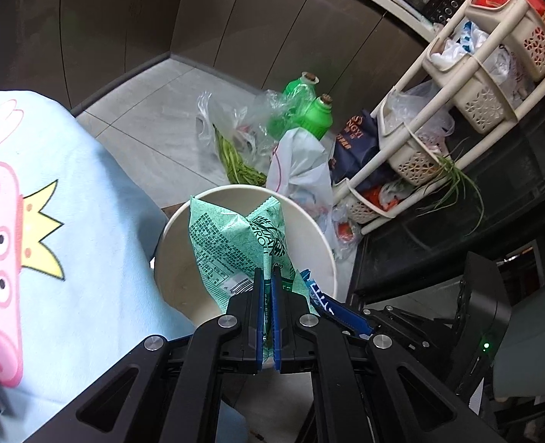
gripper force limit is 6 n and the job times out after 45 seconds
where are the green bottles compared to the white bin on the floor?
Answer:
on the floor behind the bin
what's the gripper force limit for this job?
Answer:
the gripper force limit is 6 n.
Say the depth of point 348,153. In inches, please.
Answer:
30.3 inches
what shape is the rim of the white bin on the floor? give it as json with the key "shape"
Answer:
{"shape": "round"}
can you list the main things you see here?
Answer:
green wrapper, white bin, green bottles, plastic bags, basket rack, patterned tablecloth, black gripper
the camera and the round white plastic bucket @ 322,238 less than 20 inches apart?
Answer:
yes
